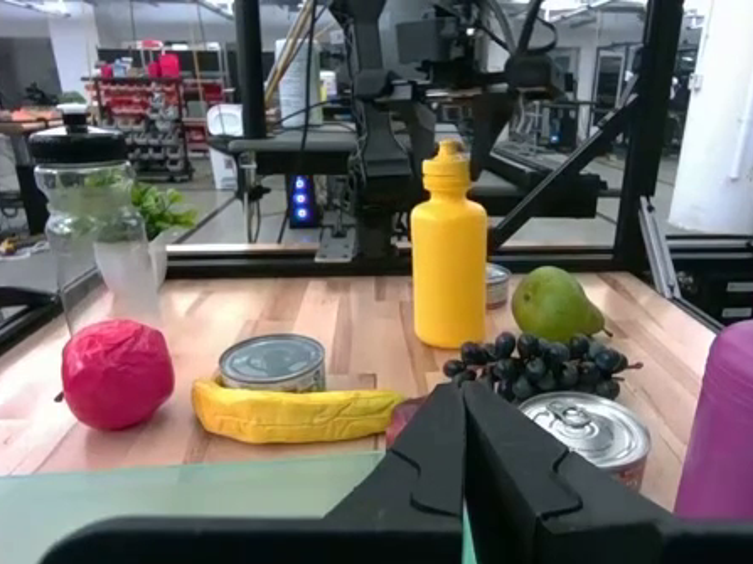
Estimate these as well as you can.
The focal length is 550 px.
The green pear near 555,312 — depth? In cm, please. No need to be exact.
53 cm

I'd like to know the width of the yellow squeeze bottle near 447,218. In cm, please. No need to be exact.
7 cm

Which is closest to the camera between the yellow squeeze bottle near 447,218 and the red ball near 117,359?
the red ball

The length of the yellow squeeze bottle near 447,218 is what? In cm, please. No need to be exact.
20 cm

